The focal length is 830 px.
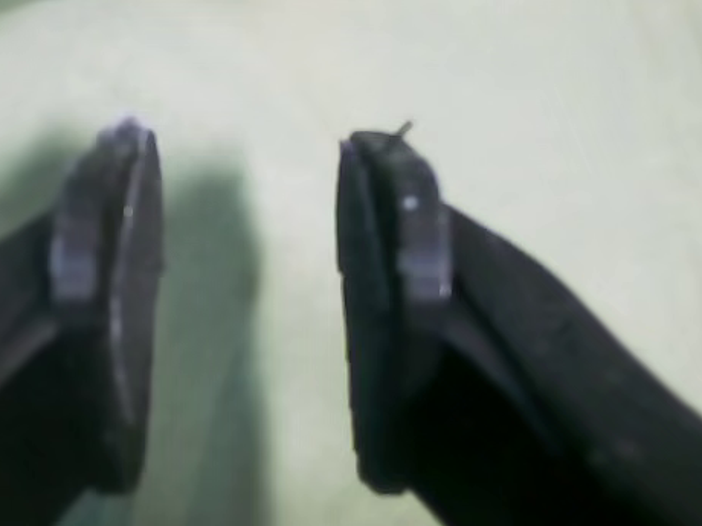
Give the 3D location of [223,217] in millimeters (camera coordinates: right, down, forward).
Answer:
(-24, -8, 148)

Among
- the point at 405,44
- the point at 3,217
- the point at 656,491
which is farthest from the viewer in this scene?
the point at 405,44

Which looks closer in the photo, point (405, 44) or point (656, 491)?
point (656, 491)

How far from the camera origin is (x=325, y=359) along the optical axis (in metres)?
0.155

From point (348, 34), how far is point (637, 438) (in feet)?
0.398

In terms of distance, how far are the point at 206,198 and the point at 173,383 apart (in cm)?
3.3

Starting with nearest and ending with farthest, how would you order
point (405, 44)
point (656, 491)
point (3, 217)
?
1. point (656, 491)
2. point (3, 217)
3. point (405, 44)

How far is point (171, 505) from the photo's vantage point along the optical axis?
13.7 cm

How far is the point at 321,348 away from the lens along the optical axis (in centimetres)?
15.5

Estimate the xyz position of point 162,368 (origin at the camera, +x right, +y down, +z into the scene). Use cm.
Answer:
(-3.2, 1.8, 13.8)

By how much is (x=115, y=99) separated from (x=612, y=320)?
0.408 feet

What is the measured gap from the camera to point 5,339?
75 millimetres

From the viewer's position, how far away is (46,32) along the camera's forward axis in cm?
13.3

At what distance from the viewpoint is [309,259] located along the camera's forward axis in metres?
0.157

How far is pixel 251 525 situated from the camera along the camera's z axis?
0.470 feet

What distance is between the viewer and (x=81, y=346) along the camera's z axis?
7.9 centimetres

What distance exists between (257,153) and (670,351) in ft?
0.381

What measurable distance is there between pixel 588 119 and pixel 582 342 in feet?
0.456

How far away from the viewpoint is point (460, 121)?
0.183 meters

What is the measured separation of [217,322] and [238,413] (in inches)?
0.65

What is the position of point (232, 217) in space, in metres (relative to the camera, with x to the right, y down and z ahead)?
(-0.022, -0.008, 0.149)
